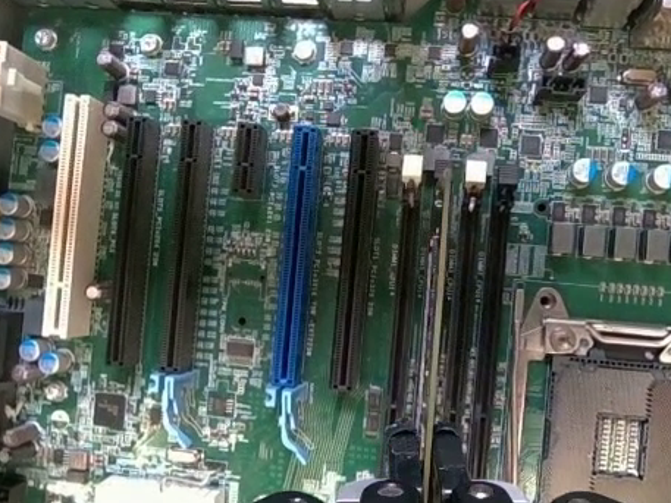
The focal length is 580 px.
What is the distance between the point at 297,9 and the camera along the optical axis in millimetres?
212

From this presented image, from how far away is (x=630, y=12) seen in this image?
18.8 cm

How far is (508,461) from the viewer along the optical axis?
0.190m

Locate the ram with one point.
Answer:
(433, 323)

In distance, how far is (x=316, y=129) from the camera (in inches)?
7.96

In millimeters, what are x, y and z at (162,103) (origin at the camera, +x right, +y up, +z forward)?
(-64, 54, 221)

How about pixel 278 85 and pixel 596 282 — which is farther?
pixel 278 85

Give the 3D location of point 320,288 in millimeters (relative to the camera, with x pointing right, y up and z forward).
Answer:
(-5, -13, 207)

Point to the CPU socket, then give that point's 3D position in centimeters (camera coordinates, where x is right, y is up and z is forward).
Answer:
(626,417), at (9.8, -5.6, 18.5)

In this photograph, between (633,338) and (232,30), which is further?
(232,30)

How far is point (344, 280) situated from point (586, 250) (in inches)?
3.23

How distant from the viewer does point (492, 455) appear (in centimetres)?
19.1

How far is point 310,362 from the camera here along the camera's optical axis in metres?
0.206

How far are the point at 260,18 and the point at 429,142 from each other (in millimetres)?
78

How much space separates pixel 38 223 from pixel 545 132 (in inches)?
7.40

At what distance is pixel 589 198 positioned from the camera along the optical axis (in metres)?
0.194

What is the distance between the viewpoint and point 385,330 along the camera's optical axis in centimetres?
20.2

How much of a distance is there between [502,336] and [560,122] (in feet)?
0.253
